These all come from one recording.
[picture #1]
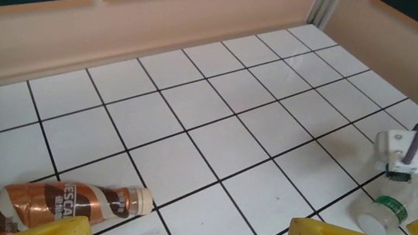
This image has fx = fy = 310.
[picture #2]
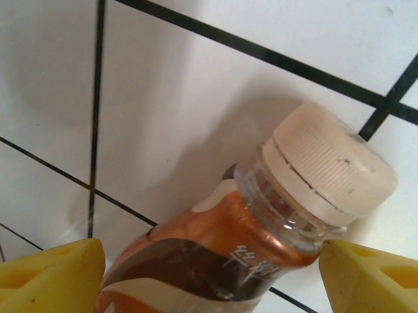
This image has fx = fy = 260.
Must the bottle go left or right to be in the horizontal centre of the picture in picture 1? right
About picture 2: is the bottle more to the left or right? right
